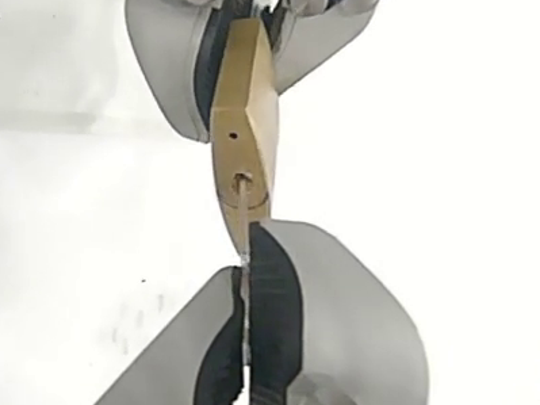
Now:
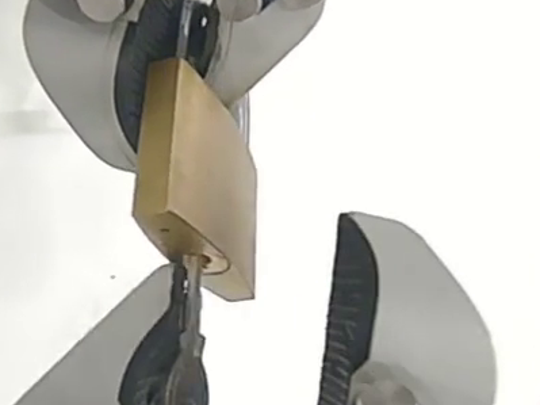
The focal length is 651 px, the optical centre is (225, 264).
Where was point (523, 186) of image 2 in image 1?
[524, 244]
